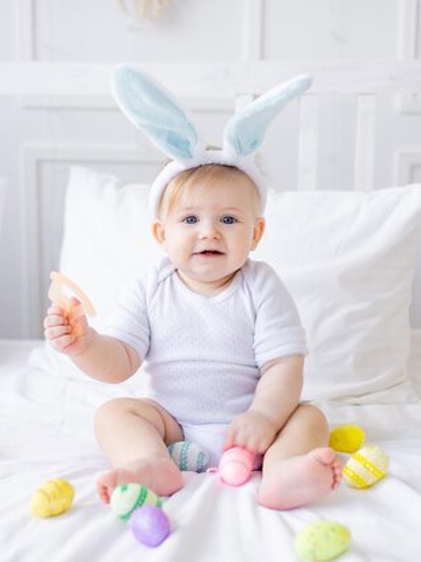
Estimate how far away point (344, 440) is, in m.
1.10
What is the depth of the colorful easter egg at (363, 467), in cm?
93.8
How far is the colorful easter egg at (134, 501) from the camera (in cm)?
83.3
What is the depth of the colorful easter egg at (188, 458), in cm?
103.1
